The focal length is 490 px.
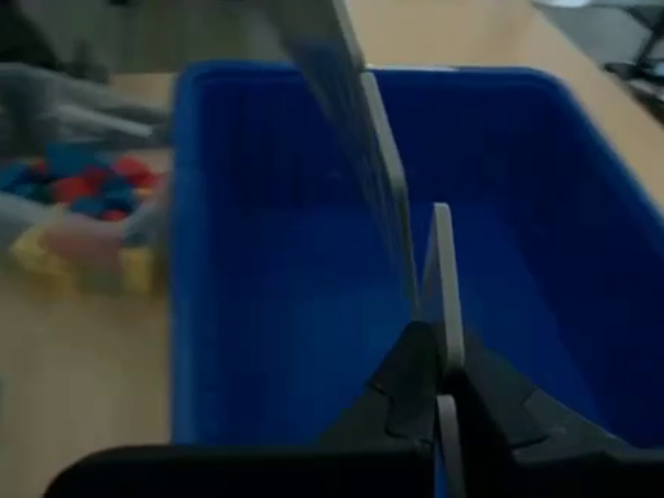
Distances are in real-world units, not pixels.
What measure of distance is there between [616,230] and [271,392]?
388 millimetres

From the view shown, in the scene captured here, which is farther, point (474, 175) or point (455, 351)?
point (474, 175)

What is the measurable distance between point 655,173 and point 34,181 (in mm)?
1006

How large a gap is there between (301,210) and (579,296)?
1.169 ft

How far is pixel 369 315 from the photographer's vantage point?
560mm

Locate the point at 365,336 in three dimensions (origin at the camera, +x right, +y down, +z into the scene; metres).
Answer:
(0.038, 0.097, 0.542)

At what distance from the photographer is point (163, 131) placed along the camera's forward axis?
0.67 meters

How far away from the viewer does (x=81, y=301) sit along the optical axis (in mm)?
578

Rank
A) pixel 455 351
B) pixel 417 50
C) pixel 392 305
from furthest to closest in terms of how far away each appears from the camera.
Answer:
1. pixel 417 50
2. pixel 392 305
3. pixel 455 351

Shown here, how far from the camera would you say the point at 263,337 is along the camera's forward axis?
532 mm

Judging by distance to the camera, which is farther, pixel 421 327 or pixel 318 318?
pixel 318 318

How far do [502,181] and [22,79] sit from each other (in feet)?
2.02

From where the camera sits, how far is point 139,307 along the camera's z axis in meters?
0.58

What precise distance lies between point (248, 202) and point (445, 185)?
26.4 cm

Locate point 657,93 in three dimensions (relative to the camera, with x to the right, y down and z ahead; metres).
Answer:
(1.563, -0.752, 2.212)

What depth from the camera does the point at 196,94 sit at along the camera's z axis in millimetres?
485

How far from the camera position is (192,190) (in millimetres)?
399

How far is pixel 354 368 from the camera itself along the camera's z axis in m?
0.52

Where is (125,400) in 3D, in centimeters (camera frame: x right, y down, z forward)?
(-20.3, 15.1, 51.1)

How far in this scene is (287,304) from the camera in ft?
1.84

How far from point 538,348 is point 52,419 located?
51.3cm

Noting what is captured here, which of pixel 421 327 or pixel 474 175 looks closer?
pixel 421 327

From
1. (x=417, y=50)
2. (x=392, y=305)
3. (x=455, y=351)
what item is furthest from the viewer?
(x=417, y=50)
